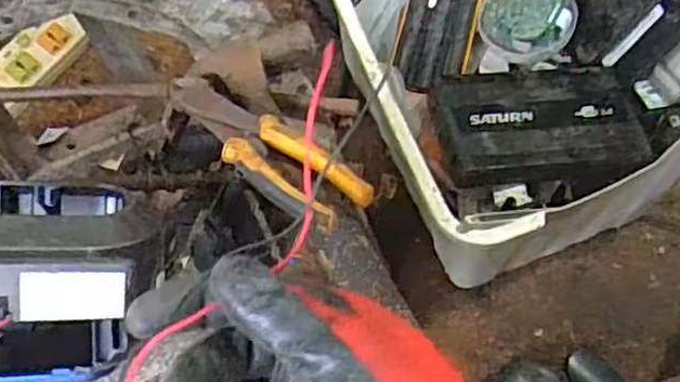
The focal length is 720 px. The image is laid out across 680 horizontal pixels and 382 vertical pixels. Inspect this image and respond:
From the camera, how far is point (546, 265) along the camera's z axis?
84.7cm

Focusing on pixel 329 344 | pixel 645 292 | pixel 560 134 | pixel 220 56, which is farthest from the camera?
pixel 645 292

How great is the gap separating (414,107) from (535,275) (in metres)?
0.277

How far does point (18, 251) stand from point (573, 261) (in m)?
0.646

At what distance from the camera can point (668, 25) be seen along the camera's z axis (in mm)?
649

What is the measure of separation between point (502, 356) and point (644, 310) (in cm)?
16.5

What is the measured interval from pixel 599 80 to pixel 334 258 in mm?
391

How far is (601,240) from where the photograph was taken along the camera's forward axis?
0.843 meters

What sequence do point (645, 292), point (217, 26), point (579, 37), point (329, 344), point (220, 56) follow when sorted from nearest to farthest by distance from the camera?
point (329, 344)
point (220, 56)
point (217, 26)
point (579, 37)
point (645, 292)

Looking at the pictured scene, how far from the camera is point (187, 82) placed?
51.6cm

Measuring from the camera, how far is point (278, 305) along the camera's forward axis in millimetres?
266

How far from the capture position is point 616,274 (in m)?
0.824

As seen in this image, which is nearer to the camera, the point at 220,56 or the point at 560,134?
the point at 220,56

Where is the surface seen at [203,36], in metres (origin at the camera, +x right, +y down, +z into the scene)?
(-0.113, -0.127, 0.590)

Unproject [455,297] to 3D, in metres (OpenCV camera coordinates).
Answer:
(0.137, 0.127, 0.857)

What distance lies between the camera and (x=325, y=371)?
0.254 meters

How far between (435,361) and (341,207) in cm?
19.6

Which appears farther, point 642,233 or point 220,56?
point 642,233

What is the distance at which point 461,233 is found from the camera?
1.899 feet

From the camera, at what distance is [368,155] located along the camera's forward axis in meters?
0.929

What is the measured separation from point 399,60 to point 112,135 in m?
0.409

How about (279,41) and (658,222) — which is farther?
(658,222)

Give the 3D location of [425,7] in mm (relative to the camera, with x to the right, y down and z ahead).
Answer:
(87, -188, 738)
